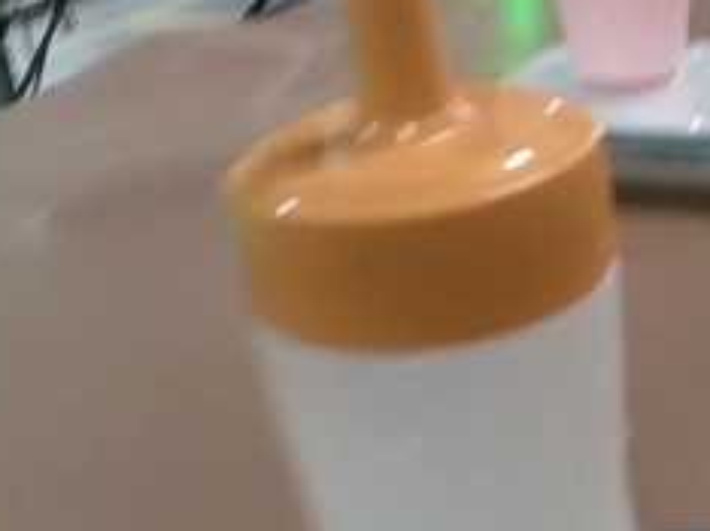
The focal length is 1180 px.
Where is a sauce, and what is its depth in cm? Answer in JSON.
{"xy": [447, 456], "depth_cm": 15.5}
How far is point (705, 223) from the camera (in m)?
0.510
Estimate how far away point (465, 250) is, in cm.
14.5
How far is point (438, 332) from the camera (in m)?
0.147
